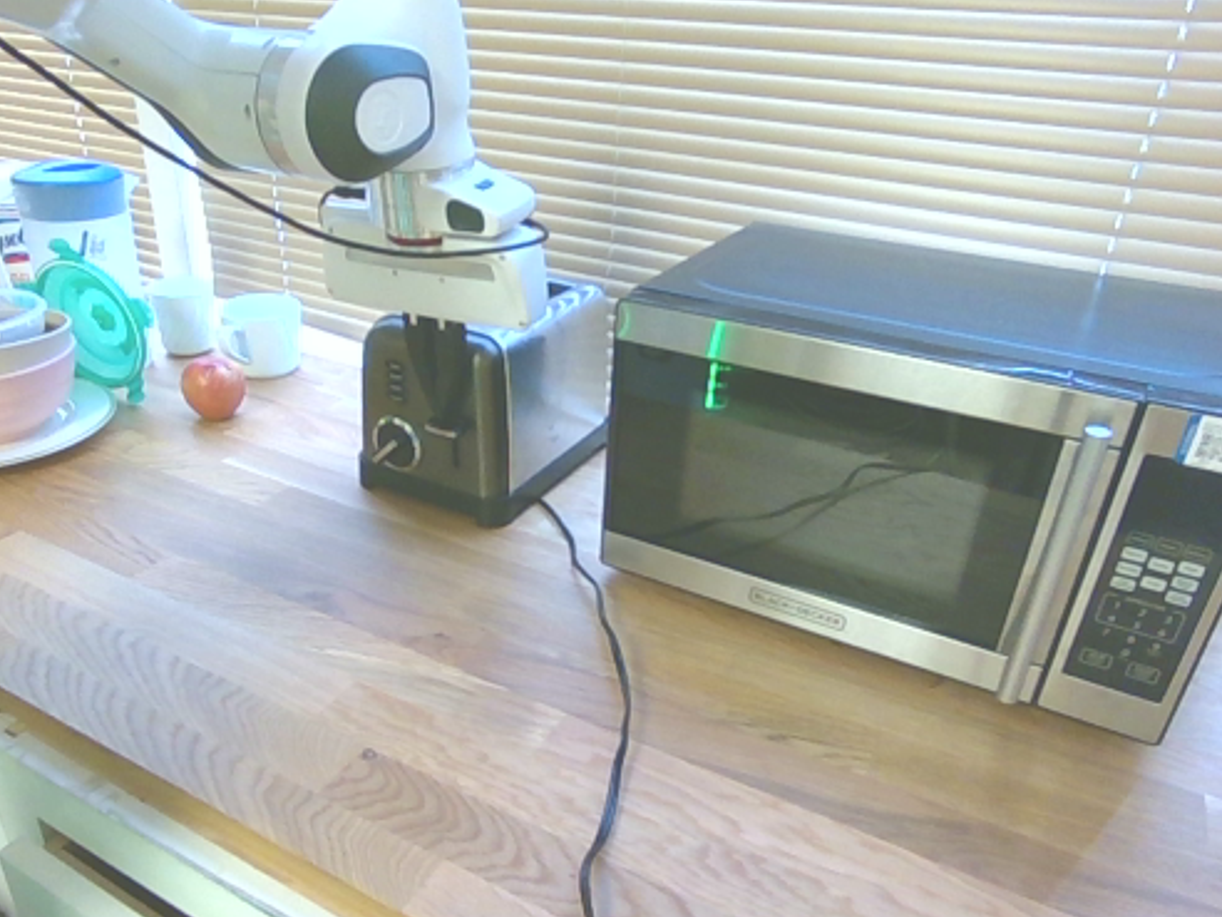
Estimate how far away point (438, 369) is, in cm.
83.9
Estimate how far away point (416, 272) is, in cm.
78.5
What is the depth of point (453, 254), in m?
0.761
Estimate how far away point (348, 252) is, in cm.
81.0
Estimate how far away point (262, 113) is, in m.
0.631
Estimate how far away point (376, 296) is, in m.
0.819
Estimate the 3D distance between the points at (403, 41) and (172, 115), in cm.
16.6
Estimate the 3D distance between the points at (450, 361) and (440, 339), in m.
0.020
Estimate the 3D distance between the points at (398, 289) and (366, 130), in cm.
18.6
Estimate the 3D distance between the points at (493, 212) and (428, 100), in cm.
8.7
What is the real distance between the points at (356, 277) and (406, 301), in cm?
5.0
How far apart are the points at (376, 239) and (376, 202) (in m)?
0.050
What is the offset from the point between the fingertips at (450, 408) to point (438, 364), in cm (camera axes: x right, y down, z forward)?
-0.9, -3.4, -3.1
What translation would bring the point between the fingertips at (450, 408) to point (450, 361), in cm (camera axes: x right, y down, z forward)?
0.3, -3.5, -4.4
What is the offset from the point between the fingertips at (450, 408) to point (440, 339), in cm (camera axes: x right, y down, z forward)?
-0.5, -5.2, -5.1
